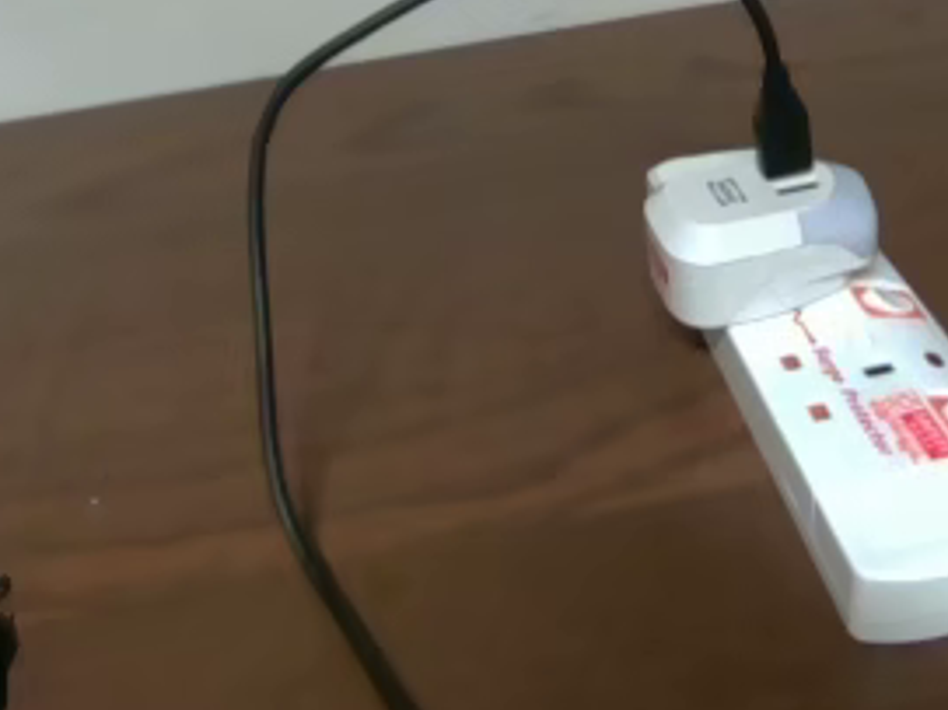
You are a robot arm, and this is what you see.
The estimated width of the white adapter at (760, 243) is 0.069 metres.
